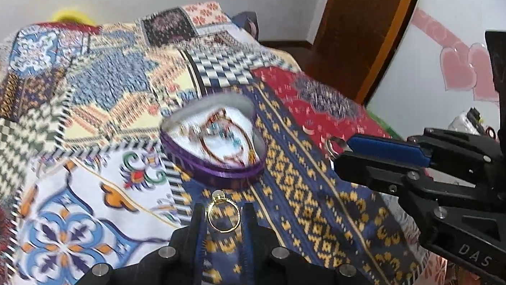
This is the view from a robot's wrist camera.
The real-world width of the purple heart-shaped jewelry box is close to 8.7 cm.
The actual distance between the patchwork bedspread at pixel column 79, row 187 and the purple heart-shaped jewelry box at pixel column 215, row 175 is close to 12.0 cm.
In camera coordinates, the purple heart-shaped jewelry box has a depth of 18.1 cm.
